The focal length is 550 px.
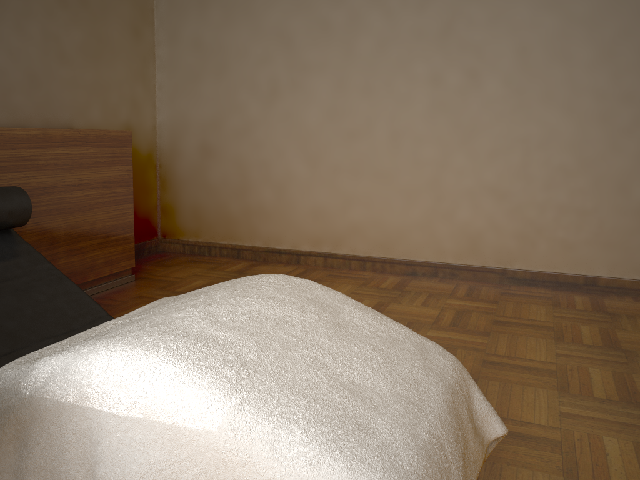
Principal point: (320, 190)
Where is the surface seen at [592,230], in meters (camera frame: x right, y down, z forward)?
(1.53, 0.23, 3.09)

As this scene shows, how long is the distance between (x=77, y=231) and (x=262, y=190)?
4.30 feet

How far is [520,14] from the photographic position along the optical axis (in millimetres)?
3131

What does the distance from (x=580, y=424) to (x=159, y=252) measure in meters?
3.17

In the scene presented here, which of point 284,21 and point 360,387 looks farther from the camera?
point 284,21

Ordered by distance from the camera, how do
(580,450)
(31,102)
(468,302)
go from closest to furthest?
(580,450) < (468,302) < (31,102)

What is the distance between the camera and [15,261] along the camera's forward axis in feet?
5.32

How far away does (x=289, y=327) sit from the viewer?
1085 millimetres

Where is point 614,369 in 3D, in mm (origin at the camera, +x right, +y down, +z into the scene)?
(1106, 671, 2072)

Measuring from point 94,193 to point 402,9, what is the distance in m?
2.09

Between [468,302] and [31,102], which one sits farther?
[31,102]

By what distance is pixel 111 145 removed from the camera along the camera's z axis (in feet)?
10.1

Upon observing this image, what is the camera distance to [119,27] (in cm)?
372

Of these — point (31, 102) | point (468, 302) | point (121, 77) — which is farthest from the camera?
point (121, 77)

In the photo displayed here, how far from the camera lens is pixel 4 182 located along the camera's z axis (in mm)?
2473

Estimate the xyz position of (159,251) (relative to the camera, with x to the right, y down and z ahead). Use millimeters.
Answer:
(-1217, 463, 4173)

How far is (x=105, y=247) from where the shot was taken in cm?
307

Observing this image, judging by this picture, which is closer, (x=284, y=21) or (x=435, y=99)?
(x=435, y=99)

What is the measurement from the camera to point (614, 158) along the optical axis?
3.02 metres

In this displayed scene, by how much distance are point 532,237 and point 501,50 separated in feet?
3.59

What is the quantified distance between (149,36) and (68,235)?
1.79 metres

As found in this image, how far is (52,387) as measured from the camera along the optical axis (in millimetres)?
932

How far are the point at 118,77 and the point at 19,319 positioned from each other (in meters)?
2.60
